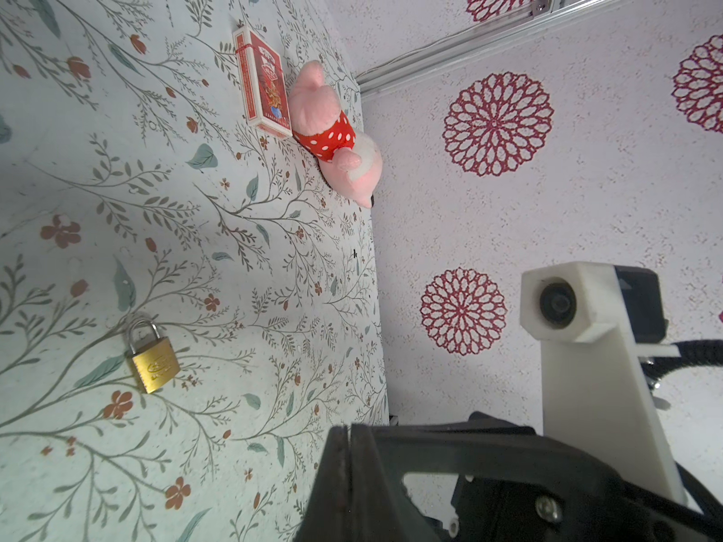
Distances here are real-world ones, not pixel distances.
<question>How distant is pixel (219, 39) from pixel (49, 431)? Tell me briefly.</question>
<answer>My estimate is 12.6 inches.</answer>
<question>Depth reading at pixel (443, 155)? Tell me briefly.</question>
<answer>Roughly 26.9 inches.</answer>
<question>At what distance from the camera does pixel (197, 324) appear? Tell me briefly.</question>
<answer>I'd estimate 9.0 inches.</answer>
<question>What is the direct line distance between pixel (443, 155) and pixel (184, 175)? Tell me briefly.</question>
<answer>It's about 22.8 inches.</answer>
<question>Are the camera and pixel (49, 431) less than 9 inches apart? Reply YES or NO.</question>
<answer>YES</answer>
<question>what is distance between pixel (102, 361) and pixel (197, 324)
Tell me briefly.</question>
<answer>Around 2.6 inches.</answer>
